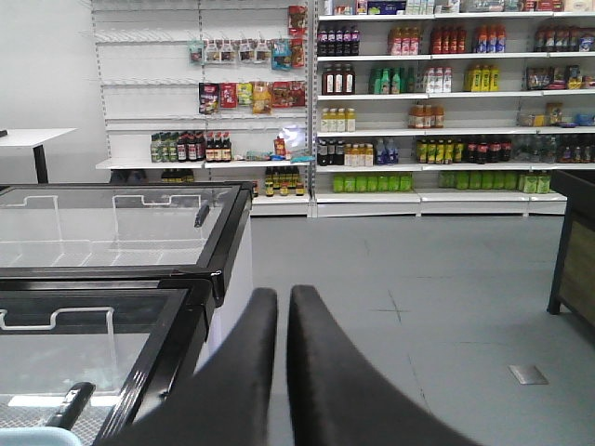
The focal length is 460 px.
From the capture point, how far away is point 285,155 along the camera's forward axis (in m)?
4.106

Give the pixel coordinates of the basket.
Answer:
(29, 437)

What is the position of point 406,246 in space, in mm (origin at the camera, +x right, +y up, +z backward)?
(872, -319, -3349)

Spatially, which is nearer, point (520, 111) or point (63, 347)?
point (63, 347)

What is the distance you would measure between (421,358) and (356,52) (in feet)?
8.163

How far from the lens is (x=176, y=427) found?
0.202 ft

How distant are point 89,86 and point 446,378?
3.782 m

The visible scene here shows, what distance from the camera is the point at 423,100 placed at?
161.12 inches

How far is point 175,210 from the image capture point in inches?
59.01

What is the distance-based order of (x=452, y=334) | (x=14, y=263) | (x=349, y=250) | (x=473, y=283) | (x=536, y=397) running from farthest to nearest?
(x=349, y=250)
(x=473, y=283)
(x=452, y=334)
(x=536, y=397)
(x=14, y=263)

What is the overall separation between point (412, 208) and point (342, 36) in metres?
1.546

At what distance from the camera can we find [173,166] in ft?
13.088

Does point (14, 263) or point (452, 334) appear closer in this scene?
point (14, 263)

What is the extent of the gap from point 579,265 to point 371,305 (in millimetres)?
1022

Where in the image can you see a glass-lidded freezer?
(112, 232)

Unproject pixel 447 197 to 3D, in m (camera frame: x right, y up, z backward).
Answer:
(1.399, 0.048, -4.013)

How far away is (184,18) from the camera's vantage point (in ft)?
13.069

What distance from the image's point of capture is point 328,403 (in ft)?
0.249

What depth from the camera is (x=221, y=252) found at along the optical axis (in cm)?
111.8
